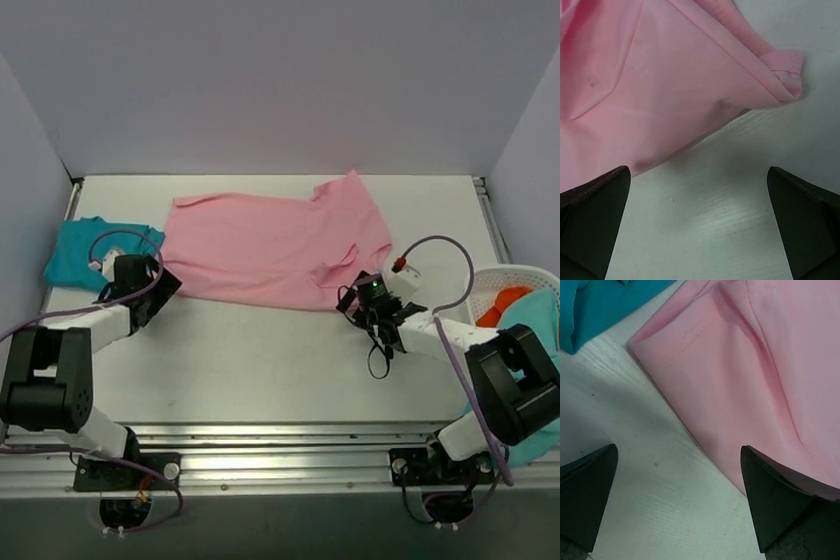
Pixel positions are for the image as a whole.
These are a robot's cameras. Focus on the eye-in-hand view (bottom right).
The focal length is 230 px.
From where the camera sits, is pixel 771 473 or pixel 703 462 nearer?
pixel 771 473

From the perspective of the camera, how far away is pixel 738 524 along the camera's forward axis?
0.236m

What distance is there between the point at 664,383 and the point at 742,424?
84 millimetres

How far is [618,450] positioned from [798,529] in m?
0.119

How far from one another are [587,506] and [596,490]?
0.011m

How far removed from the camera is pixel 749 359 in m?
0.197

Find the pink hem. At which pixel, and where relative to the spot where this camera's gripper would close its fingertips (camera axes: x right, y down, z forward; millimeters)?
[781, 367], offset (90, -68, 71)

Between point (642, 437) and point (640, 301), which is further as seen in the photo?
point (642, 437)

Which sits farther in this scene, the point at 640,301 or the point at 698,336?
the point at 698,336

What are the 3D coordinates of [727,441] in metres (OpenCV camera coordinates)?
(0.023, 0.019, 0.202)

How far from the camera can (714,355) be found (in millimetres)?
177

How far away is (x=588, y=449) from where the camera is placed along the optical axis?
5.64 inches

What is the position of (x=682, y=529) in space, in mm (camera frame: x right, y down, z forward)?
(-15, 96, 198)

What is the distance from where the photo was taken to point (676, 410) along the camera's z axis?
0.559 feet

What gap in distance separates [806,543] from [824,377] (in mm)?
233

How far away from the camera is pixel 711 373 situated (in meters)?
0.179

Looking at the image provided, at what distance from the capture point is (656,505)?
178 millimetres

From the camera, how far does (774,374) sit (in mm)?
217
